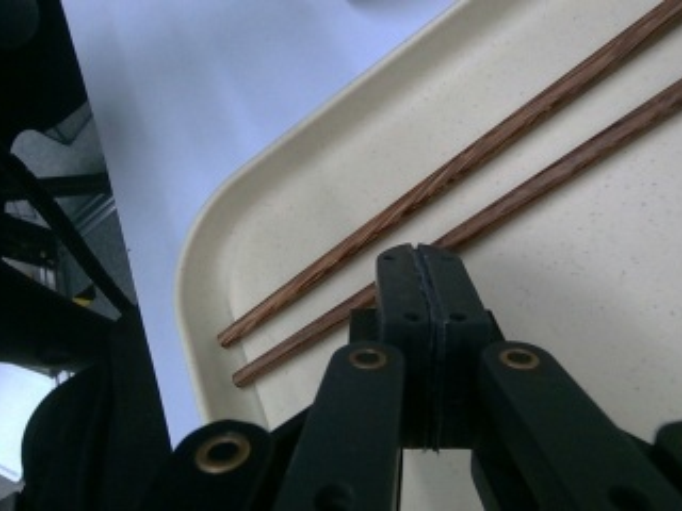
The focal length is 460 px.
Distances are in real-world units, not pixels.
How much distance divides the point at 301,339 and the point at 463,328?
0.067m

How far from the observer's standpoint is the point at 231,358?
0.443 feet

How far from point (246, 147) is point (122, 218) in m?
0.060

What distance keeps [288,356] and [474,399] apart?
6.8 cm

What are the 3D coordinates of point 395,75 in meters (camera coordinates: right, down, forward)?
(0.016, -0.052, 0.132)

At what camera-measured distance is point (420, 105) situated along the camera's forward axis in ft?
0.436

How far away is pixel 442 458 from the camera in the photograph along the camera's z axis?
0.102 m

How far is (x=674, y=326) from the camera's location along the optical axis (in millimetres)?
89

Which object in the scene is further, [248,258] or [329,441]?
[248,258]

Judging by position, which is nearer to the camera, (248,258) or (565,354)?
(565,354)

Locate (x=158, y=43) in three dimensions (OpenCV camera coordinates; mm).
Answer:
(-81, -94, 211)

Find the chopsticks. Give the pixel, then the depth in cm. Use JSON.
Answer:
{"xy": [559, 94], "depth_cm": 11.2}

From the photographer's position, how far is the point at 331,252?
0.418 ft

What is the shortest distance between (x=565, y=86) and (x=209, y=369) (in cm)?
11.9

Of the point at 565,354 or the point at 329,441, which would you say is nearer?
the point at 329,441

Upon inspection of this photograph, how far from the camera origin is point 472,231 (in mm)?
114

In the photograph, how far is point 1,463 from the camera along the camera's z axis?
1168mm

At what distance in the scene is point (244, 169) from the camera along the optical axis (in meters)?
0.144
